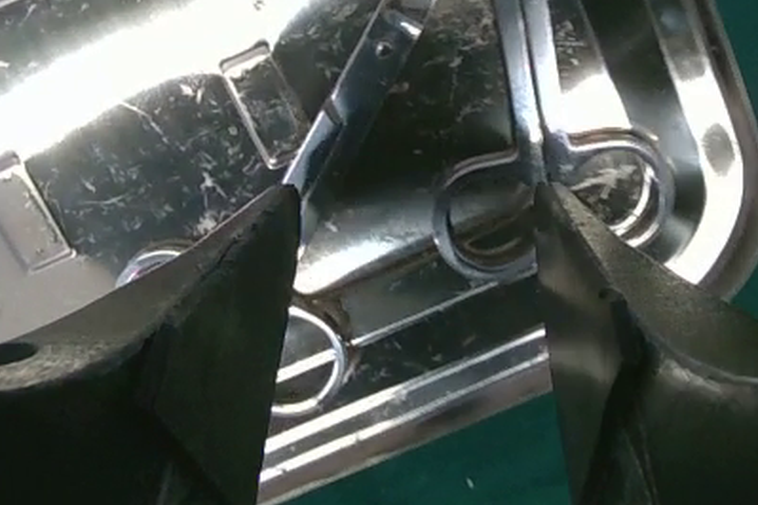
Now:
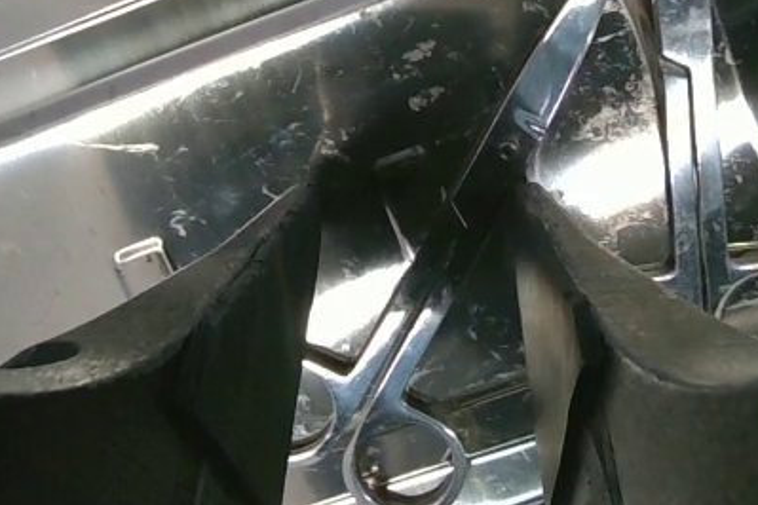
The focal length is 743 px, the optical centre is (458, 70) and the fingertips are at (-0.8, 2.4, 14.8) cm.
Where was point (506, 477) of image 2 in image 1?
[378, 365]
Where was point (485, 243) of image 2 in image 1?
[360, 142]
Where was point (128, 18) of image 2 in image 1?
out of view
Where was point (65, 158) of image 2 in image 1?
out of view
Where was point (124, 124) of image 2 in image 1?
out of view
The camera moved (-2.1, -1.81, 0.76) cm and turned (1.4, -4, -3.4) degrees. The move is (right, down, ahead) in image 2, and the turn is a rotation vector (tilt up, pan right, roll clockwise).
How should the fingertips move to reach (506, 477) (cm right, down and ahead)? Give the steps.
Same point in image 1: (378, 365)
Lens distortion: small
Without the rotation = (378, 365) rotated by (-1.4, 4, 3.4) degrees = (412, 381)
Parallax in y = 381 - 477 = -96 px
Pixels from centre = 381 - 70 = 311 px
Depth = (focal length · move down - pixels from centre · move ahead) / parallax = (743 · (-1.81) - 311 · 0.76) / (-96) = (-1344.83 - 236.36) / (-96) = -1581.19 / (-96) = 16.5 cm
Right of the camera = (x - centre x) · depth / focal length = (506 - 458) · 16.5 / 743 = 1.1 cm
Down from the camera = (y - centre y) · depth / focal length = (477 - 70) · 16.5 / 743 = 9.0 cm
Offset = (right, down, depth) - fingertips = (1.1, 9.0, 16.5) - (-0.8, 2.4, 14.8) = (1.9, 6.6, 1.7) cm
Would closing now pinch that exact spot? no
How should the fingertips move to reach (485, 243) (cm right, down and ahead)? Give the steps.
Same point in image 1: (360, 142)
Lens distortion: small
Without the rotation = (360, 142) rotated by (-1.4, 4, 3.4) degrees = (408, 155)
Parallax in y = 155 - 243 = -88 px
Pixels from centre = 155 - 70 = 85 px
Depth = (focal length · move down - pixels from centre · move ahead) / parallax = (743 · (-1.81) - 85 · 0.76) / (-88) = (-1344.83 - 64.6) / (-88) = -1409.43 / (-88) = 16.0 cm
Right of the camera = (x - centre x) · depth / focal length = (485 - 458) · 16.0 / 743 = 0.6 cm
Down from the camera = (y - centre y) · depth / focal length = (243 - 70) · 16.0 / 743 = 3.7 cm
Offset = (right, down, depth) - fingertips = (0.6, 3.7, 16.0) - (-0.8, 2.4, 14.8) = (1.4, 1.3, 1.2) cm
Would closing now pinch that exact spot? maybe
